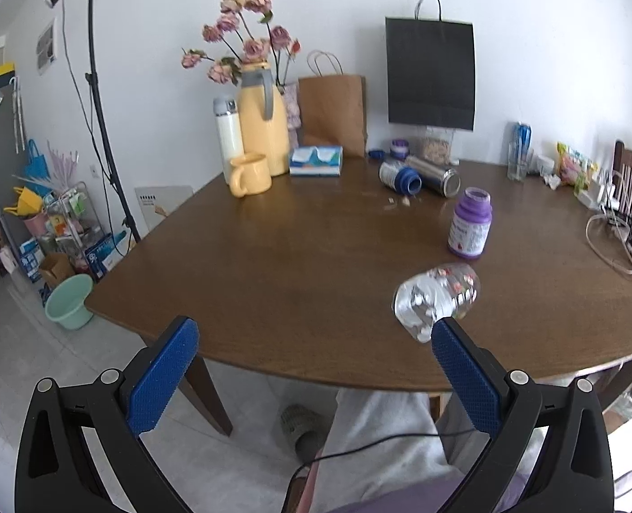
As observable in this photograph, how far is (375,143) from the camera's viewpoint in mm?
851

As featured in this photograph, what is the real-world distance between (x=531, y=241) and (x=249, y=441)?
1.019 m

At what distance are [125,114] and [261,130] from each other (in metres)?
0.904

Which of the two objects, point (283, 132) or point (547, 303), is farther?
point (283, 132)

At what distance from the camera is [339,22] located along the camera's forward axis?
623 mm

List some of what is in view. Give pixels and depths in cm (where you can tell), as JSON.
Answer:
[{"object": "clear glass cup", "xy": [437, 298]}, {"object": "brown table", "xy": [298, 258], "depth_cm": 42.2}]

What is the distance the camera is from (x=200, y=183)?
1105mm

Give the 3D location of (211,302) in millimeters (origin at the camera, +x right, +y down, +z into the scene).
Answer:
(-141, 64, 352)

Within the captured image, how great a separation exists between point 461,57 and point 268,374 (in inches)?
32.28

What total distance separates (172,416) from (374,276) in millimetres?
1013

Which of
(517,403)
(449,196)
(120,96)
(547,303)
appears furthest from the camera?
(120,96)

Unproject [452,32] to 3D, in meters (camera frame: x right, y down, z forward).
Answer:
(0.366, -0.581, 0.481)

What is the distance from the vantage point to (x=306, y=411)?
0.864 meters

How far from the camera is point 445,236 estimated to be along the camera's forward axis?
0.444m

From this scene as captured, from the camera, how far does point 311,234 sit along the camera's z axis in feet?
1.542

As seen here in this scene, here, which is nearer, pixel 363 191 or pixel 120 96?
pixel 363 191

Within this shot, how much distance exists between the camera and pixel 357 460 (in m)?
0.270

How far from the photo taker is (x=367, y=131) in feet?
2.728
